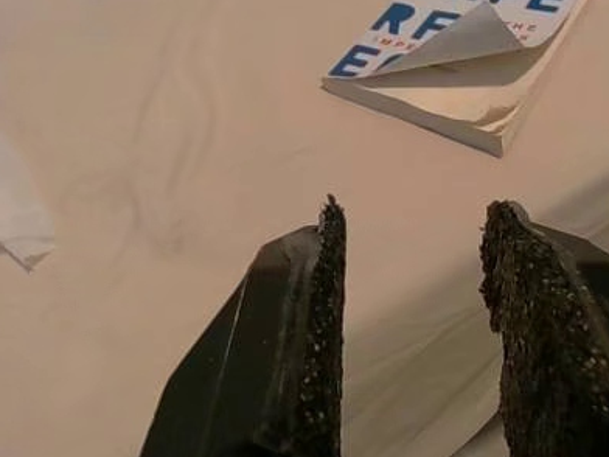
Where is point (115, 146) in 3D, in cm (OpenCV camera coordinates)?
(-13.1, -5.7, 45.1)

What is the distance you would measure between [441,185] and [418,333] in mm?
95

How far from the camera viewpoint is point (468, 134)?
0.408 metres

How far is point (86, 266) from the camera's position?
391 mm

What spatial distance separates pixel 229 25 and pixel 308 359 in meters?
0.489

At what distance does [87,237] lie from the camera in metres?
0.404

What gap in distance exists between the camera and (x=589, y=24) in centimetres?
47.0

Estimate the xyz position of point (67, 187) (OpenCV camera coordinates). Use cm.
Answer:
(-15.5, -2.8, 43.1)

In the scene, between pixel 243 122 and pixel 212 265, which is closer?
pixel 212 265

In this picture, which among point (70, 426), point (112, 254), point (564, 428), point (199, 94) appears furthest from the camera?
point (199, 94)

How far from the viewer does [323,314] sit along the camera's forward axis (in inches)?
2.96

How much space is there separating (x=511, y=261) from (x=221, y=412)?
49 millimetres

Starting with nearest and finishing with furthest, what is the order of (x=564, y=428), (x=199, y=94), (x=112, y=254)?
(x=564, y=428), (x=112, y=254), (x=199, y=94)

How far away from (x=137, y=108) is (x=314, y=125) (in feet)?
0.439

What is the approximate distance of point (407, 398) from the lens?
1.372ft

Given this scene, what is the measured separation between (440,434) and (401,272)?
187 mm

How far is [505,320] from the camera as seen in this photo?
94 mm

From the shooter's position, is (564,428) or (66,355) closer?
(564,428)

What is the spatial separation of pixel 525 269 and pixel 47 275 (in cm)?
35.6

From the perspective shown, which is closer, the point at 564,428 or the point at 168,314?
the point at 564,428

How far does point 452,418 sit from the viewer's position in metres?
0.487

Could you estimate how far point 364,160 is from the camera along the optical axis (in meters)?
0.419

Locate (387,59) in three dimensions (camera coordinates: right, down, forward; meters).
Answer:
(0.060, -0.122, 0.450)
